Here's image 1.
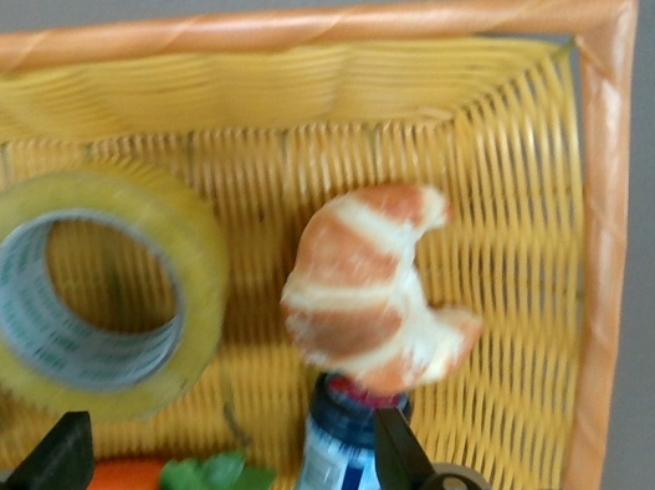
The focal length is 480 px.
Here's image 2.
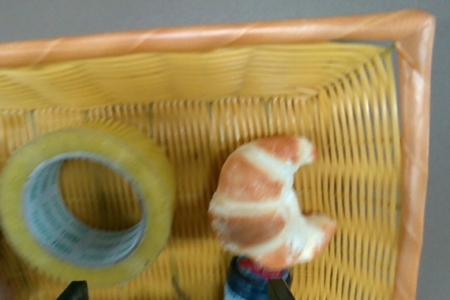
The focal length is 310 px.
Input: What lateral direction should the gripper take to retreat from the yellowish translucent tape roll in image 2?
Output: right
